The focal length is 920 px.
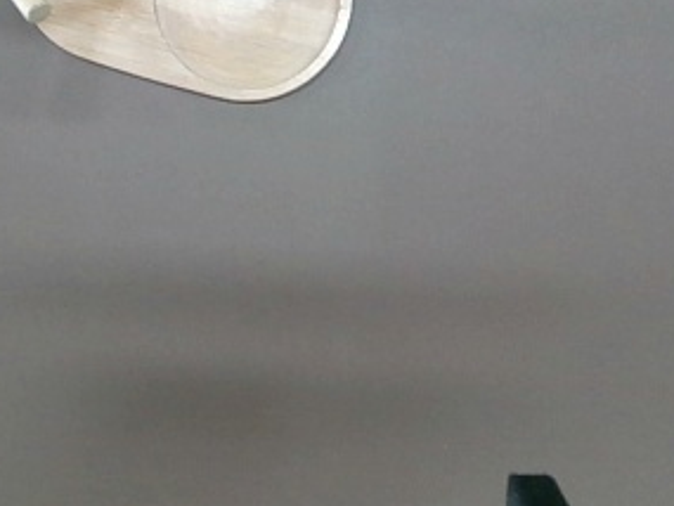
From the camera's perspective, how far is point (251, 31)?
577 millimetres

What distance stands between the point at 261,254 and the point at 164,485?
16.9 cm

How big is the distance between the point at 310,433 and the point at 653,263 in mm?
255

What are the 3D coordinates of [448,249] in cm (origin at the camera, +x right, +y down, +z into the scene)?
(7.3, -0.4, 61.3)

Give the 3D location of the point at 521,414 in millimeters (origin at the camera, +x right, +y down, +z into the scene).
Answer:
(122, 107, 634)

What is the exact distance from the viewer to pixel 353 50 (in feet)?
1.930

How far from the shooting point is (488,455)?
63.8cm

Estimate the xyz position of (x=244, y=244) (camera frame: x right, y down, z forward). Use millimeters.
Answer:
(-61, -6, 605)

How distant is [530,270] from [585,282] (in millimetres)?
37

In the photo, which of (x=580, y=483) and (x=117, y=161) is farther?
(x=580, y=483)

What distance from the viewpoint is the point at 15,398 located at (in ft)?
2.012

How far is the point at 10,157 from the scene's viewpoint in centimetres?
58.7

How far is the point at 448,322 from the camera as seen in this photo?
2.039ft

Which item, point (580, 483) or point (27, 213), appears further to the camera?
point (580, 483)

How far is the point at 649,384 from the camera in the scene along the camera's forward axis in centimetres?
63.6

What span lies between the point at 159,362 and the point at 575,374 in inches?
10.92

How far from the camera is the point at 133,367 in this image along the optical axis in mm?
615

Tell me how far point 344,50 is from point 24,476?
1.159 ft

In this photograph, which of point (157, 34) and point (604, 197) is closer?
point (157, 34)

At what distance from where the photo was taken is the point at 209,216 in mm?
601

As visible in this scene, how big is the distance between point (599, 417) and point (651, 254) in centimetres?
11.5
